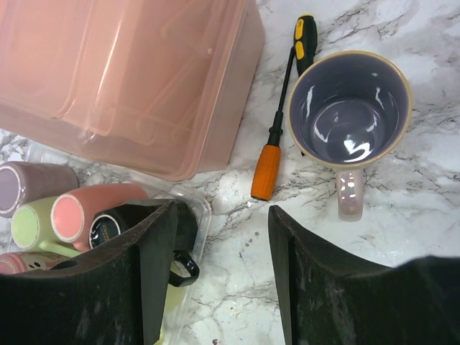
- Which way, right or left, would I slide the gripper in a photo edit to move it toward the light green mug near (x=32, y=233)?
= left
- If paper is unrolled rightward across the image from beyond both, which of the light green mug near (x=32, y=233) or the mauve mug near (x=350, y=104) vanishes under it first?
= the light green mug
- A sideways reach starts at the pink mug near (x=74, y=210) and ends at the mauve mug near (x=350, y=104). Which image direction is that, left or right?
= right
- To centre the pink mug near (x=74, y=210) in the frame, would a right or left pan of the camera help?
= left
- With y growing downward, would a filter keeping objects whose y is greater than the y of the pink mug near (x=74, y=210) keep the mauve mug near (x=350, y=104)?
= no
